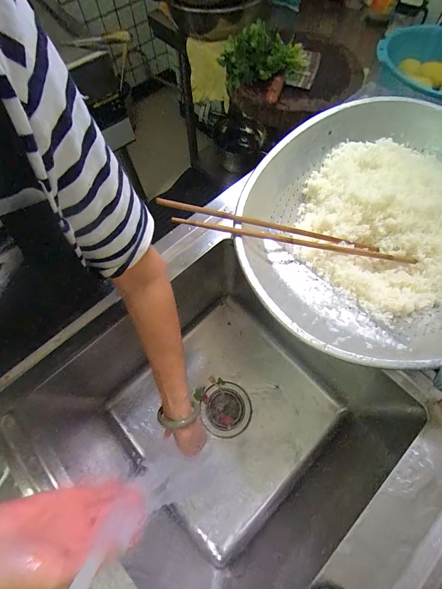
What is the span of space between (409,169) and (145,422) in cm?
74.9

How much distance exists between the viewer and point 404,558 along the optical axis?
0.32 meters

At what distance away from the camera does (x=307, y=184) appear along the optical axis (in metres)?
0.55

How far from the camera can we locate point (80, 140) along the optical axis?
0.649ft

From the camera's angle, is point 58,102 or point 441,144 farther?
point 441,144

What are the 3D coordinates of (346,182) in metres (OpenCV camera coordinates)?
(0.229, -0.206, 0.510)

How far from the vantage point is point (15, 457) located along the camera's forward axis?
1.191 feet

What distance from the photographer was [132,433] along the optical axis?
0.60 metres

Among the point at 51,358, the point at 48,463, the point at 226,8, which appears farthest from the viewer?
the point at 226,8

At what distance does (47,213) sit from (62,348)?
11.23 inches

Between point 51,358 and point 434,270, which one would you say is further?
point 434,270

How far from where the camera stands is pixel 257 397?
2.069 ft

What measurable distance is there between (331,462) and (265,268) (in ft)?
1.38

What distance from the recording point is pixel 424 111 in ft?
1.80

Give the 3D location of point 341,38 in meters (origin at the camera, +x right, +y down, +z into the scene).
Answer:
(0.418, -0.890, 0.965)

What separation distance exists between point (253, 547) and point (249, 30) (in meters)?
1.15

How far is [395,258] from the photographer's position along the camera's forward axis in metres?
0.48

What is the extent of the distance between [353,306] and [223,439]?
392 mm

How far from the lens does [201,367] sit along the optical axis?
65.3cm

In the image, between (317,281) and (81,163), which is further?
(317,281)

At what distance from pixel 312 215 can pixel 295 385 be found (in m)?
0.37

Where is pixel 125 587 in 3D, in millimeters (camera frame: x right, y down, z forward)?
(-106, 324, 307)

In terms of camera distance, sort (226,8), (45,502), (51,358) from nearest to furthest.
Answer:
(45,502)
(51,358)
(226,8)
